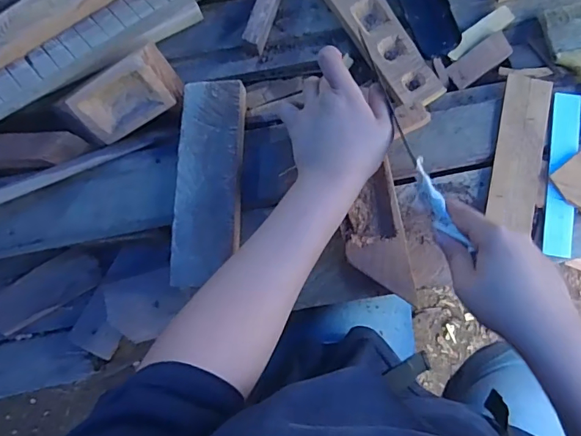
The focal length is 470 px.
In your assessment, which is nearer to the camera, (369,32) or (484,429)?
(484,429)

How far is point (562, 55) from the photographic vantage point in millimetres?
507

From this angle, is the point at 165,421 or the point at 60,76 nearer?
the point at 165,421

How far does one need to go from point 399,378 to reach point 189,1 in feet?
1.641

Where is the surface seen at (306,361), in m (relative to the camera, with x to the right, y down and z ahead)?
(0.019, 0.149, 0.506)

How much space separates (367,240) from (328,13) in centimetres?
29.7

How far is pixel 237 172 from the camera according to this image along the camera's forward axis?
523mm

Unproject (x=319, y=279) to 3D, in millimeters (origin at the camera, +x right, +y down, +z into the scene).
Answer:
(33, 66, 513)

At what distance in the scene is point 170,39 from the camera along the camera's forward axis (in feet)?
1.918

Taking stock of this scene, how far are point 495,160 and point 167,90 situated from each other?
0.375 m

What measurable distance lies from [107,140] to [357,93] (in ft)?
1.026

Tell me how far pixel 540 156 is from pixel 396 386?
0.985 feet

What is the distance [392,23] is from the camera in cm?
53.9

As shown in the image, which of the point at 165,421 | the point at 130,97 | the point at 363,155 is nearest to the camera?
the point at 165,421

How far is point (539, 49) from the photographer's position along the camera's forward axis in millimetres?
530

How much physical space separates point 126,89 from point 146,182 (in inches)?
4.40

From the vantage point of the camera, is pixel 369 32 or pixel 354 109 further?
pixel 369 32

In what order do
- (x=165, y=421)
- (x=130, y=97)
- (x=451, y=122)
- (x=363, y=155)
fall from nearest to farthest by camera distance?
(x=165, y=421), (x=363, y=155), (x=451, y=122), (x=130, y=97)

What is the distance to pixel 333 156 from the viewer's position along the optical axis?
1.375ft

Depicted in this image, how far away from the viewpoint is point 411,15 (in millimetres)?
549

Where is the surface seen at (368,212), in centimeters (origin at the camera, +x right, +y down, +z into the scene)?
(8.2, -0.6, 48.0)

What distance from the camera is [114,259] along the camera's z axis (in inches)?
23.60

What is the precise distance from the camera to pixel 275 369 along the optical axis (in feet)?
1.633
